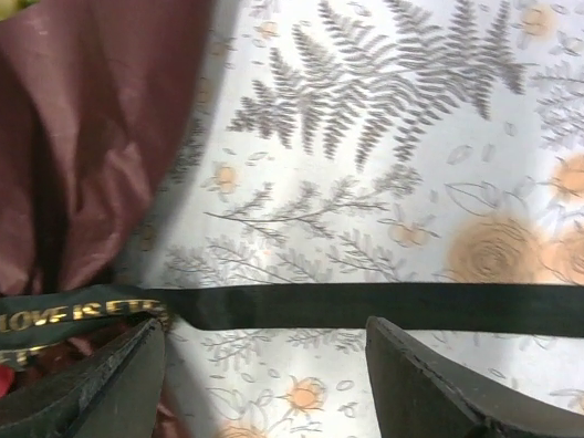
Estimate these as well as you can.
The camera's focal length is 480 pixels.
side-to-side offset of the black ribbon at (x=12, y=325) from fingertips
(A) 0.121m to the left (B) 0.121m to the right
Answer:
A
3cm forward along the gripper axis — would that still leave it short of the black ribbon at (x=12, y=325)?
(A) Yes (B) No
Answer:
A
